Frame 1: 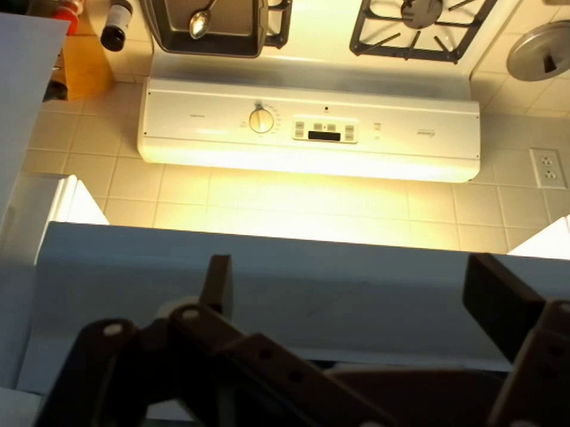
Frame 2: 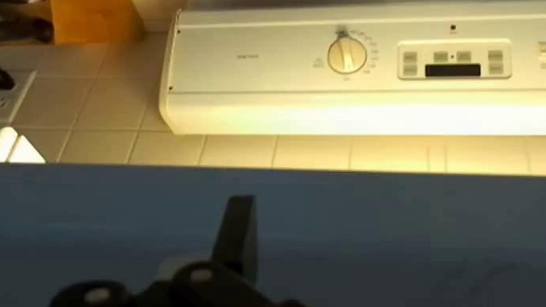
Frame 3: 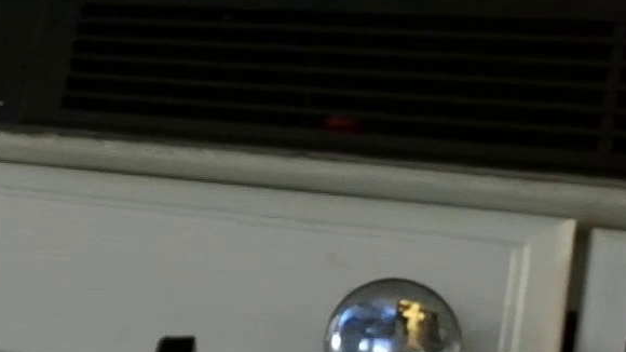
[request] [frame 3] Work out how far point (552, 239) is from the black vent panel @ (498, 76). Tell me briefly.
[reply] About 1.7 inches apart.
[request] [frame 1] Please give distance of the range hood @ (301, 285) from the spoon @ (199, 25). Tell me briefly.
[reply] Just about 27.4 inches.
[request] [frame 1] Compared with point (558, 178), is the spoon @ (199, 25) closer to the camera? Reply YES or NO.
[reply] YES
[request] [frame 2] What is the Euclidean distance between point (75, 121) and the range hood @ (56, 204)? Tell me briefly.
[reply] 29.0 inches or so.
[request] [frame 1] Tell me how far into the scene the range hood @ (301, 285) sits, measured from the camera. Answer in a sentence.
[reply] The camera is 17.4 inches from the range hood @ (301, 285).
